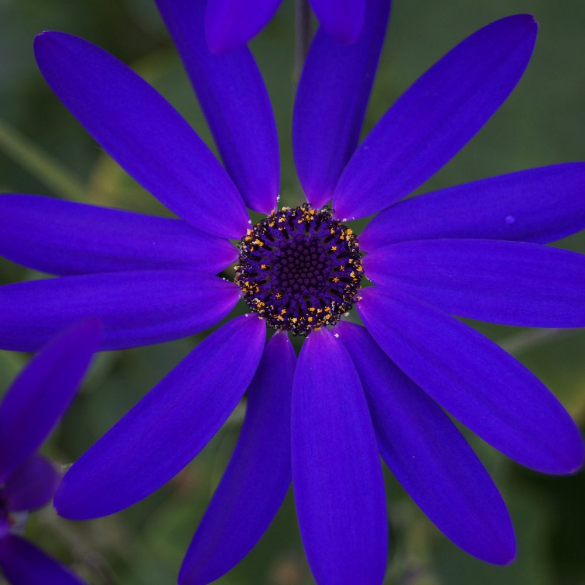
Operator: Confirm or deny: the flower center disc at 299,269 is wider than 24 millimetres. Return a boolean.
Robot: false
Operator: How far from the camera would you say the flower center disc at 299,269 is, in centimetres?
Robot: It's roughly 10.9 centimetres from the lens.
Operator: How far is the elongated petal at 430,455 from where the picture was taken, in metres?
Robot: Around 0.098 metres.
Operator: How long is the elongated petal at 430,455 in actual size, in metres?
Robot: I'd put the elongated petal at 430,455 at 0.024 metres.
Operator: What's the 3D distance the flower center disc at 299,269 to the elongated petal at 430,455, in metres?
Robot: I'd say 0.022 metres.
